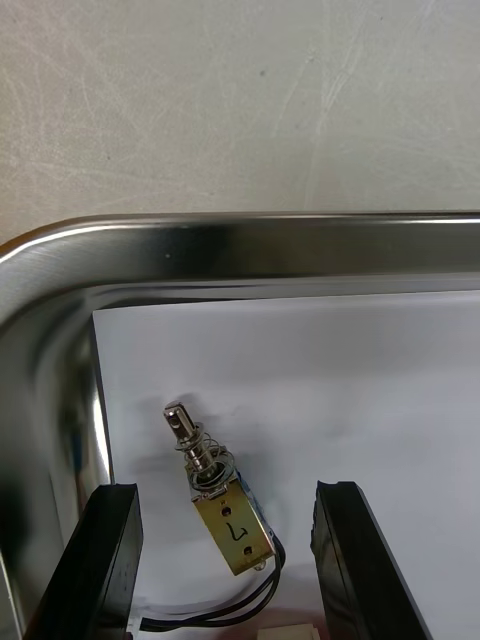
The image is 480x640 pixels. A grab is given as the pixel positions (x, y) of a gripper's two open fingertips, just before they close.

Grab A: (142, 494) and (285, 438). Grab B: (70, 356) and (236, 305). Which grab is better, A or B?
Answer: A

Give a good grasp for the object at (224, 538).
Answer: [[159, 502], [275, 447]]

